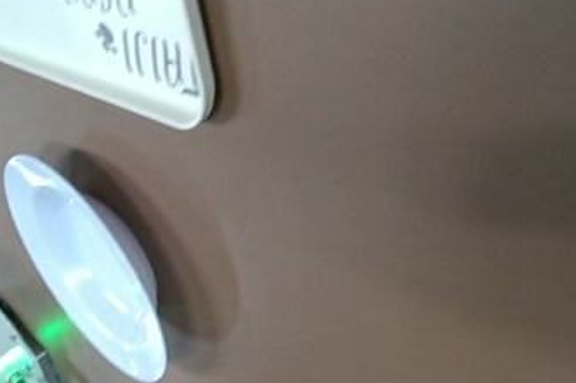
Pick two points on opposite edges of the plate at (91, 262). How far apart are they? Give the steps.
True size ≈ 20.5 cm
Edge pixels: (16, 157), (166, 367)
Apparent size = √((166 - 16)² + (367 - 157)²) = 258 px
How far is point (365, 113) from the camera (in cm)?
29.6
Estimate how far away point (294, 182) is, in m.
0.356
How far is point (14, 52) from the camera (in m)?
0.506
